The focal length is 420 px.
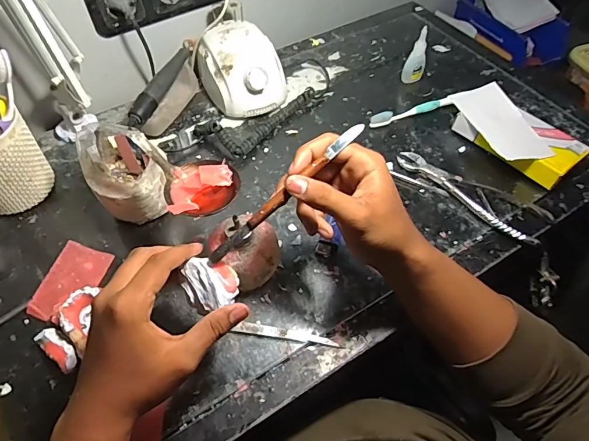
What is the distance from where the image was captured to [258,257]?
0.42 m

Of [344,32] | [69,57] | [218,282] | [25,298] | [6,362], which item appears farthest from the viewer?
[344,32]

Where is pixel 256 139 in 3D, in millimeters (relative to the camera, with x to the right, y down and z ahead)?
(-53, -111, 565)

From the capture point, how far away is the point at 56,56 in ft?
1.55

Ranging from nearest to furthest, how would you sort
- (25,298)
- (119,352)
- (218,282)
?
(119,352) → (218,282) → (25,298)

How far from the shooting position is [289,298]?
0.44 m

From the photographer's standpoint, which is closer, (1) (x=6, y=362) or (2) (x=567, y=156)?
(1) (x=6, y=362)

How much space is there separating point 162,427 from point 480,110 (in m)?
0.54

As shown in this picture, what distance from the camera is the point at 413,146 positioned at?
22.64 inches

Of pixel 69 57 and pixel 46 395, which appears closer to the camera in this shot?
pixel 46 395

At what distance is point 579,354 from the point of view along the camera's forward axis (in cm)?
41.0

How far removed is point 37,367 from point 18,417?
1.73 inches

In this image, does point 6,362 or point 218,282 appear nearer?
point 218,282

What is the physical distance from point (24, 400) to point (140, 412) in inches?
5.98

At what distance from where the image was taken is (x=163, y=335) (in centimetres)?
31.9

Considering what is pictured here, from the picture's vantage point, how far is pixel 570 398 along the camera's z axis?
15.24 inches

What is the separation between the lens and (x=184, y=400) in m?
0.38

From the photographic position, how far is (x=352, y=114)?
2.031ft

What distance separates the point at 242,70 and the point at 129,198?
24.2 centimetres

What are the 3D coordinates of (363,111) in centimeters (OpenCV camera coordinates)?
(10.2, -16.2, 62.0)

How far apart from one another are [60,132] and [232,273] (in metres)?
0.38

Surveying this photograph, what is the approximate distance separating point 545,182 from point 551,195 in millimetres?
18

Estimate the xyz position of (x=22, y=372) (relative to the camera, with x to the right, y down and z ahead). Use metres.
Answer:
(-0.259, 0.144, 0.390)
